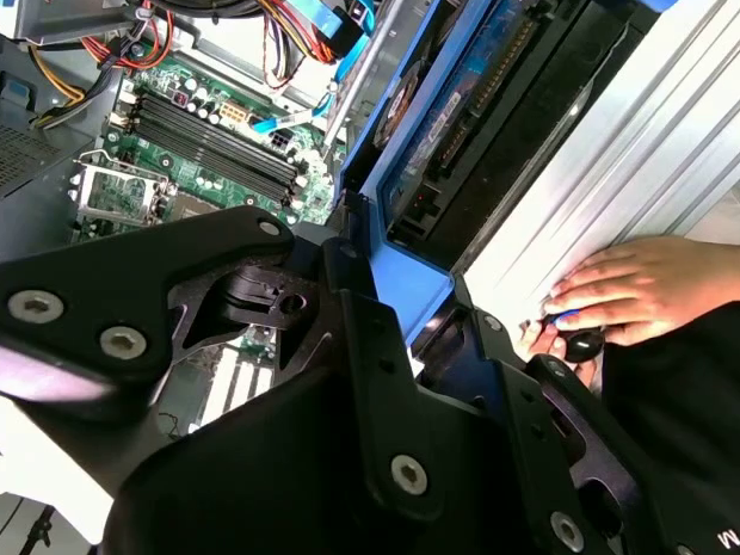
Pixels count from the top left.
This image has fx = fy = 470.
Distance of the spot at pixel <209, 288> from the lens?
It's roughly 3.9 inches from the lens.
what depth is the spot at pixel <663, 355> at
27.3 inches, roughly.
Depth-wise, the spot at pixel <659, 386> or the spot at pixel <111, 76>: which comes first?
I'd say the spot at pixel <111, 76>.
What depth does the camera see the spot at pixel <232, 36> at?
13.8 inches or so.
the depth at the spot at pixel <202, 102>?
Its depth is about 14.3 inches.
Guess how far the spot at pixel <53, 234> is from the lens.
15.1 inches.
